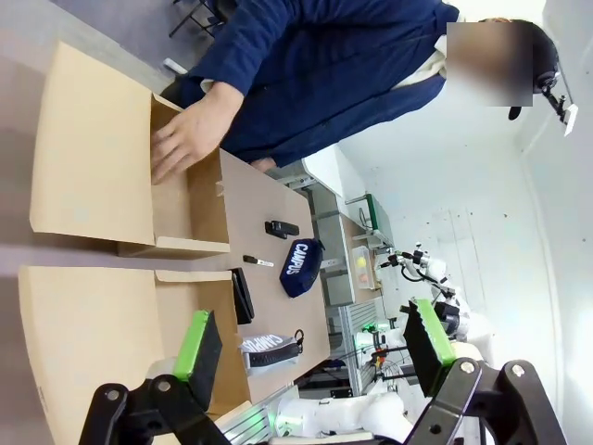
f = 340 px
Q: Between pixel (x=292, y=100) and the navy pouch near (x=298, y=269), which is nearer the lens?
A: Pixel (x=292, y=100).
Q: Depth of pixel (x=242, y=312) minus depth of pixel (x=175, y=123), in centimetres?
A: About 22.6 cm.
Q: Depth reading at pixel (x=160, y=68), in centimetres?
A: About 168.9 cm.
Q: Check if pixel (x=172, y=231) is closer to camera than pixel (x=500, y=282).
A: Yes.
